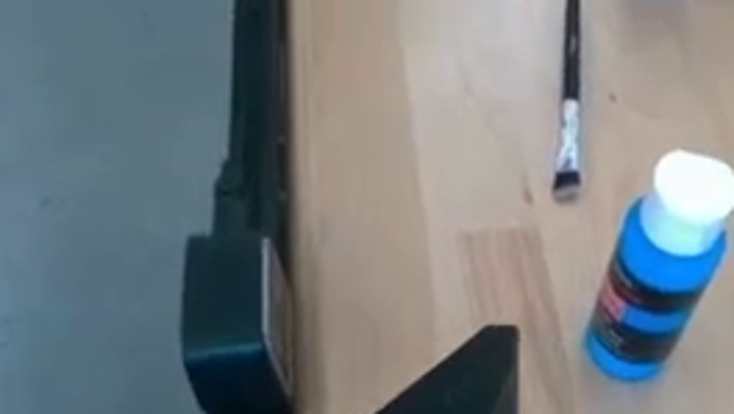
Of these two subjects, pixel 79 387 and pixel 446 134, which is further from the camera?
pixel 79 387

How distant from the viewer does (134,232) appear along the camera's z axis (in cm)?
136.3

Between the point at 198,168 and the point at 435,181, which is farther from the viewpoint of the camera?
the point at 198,168

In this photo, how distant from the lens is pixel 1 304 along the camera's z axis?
1.297 metres

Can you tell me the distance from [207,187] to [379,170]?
1038 mm

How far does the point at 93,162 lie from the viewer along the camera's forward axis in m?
1.440

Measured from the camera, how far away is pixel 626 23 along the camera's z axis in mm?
450

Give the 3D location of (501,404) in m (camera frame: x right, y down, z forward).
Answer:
(0.013, 0.019, 0.085)

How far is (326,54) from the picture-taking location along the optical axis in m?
0.437

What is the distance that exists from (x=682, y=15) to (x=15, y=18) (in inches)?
54.95

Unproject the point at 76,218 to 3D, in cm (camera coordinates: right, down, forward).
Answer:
(-39.4, 1.6, 137.9)

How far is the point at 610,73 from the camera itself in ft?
1.406

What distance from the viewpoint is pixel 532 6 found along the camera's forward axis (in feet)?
1.499

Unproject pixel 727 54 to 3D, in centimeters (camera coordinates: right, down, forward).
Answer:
(18.3, -7.9, 43.7)

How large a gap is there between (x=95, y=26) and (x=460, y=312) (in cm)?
139.6

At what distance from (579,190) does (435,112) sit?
0.076 metres

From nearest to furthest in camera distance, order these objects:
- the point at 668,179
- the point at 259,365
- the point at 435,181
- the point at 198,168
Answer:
the point at 668,179 → the point at 259,365 → the point at 435,181 → the point at 198,168

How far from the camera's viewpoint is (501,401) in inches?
3.35

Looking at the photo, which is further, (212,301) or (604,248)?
(604,248)

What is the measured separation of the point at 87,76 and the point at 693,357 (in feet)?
4.461

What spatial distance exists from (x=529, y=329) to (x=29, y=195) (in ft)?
3.893

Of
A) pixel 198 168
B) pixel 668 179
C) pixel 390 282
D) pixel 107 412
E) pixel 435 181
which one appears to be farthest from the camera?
pixel 198 168

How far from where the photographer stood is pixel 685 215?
25.7cm
